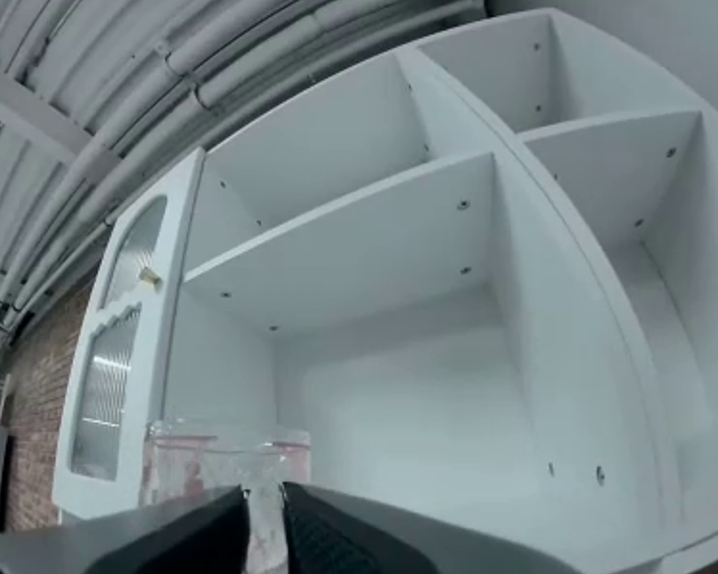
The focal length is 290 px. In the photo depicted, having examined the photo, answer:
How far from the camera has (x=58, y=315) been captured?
1350 millimetres

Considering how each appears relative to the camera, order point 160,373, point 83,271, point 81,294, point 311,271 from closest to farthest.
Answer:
point 160,373 → point 311,271 → point 81,294 → point 83,271

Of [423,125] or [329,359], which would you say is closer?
[329,359]

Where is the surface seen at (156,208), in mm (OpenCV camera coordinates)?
(-382, -173, 479)

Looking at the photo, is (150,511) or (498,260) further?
(498,260)

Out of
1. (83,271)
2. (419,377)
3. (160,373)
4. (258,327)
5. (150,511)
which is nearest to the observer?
(150,511)

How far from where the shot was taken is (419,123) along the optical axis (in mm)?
556

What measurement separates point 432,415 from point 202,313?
359 mm

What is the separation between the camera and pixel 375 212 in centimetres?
31.5

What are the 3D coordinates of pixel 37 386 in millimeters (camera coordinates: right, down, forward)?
(-2046, 573, 1051)

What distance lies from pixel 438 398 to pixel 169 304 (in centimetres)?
39.0

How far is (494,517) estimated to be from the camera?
1.006 ft

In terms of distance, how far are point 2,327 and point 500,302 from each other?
369.9 centimetres

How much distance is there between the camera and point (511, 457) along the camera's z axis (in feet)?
1.115

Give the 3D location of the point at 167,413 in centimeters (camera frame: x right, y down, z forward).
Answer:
(-20.5, 13.7, 24.9)

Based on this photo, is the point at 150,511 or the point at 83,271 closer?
the point at 150,511

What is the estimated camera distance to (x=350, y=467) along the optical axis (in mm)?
387

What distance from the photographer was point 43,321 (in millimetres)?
1487

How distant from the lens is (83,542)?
2.7 centimetres

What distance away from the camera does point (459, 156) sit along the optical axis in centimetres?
28.6

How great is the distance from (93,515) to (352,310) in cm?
47.6

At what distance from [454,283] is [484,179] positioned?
7.25 inches

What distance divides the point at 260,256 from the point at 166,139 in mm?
1084
